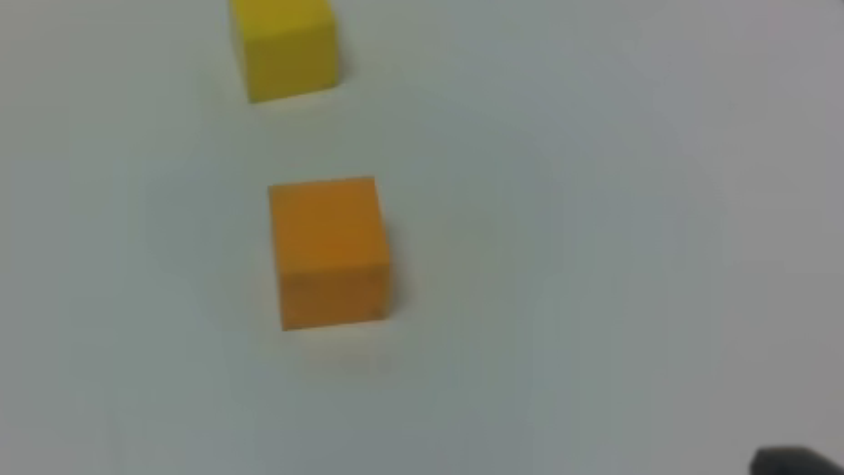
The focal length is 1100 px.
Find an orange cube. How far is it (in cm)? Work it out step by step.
Pixel: (328, 252)
Endpoints: (325, 182), (339, 325)
Span in the image = sqrt((339 - 325)^2 + (325 - 182)^2) = 144 px
Real span: about 5.4 cm
Depth = focal length * real span / span in the image = 1100 * 5.4 / 144 = 41.2 cm
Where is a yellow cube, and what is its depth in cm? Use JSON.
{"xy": [282, 28], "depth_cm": 46.1}
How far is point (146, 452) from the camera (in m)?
0.384
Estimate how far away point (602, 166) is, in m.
0.467
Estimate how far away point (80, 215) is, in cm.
44.9
